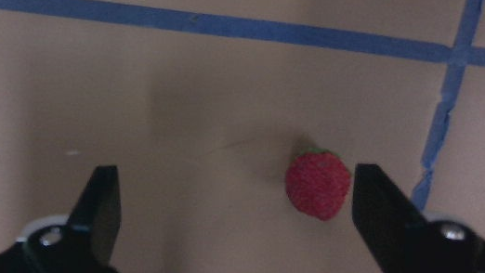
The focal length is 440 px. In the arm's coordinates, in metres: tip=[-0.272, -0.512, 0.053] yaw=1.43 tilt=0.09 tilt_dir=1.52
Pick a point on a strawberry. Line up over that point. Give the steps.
Strawberry: pixel (318, 177)
Spot straight below the gripper: (218, 131)
Gap right in the image ~ 0.044 m
Gap up in the image ~ -0.015 m
Image right, in the arm's axes = (cos(yaw), sin(yaw)) = (cos(1.43), sin(1.43)) = (0.140, 0.990)
Image up, in the arm's axes = (-sin(yaw), cos(yaw)) = (-0.990, 0.140)
Move = gap right * image right + gap up * image up = 0.044 * (0.140, 0.990) + (-0.015) * (-0.990, 0.140) = (0.021, 0.041) m
Target = tip + move = (-0.272, -0.512) + (0.021, 0.041) = (-0.251, -0.471) m
Distance to move = sqrt(0.021**2 + 0.041**2) = 0.046 m
Lined up to begin with (within 0.02 m)? 0.046 >= 0.02, so no
